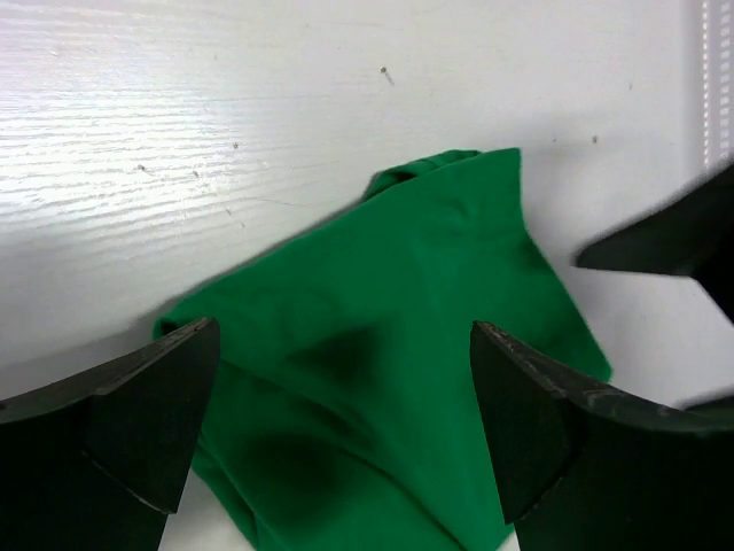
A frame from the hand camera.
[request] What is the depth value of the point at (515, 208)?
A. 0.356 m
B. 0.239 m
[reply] B. 0.239 m
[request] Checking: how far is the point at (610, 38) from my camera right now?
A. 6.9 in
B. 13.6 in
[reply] B. 13.6 in
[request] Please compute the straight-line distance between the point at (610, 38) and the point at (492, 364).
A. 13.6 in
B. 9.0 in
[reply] A. 13.6 in
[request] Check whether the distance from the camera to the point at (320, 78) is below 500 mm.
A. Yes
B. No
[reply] A. Yes
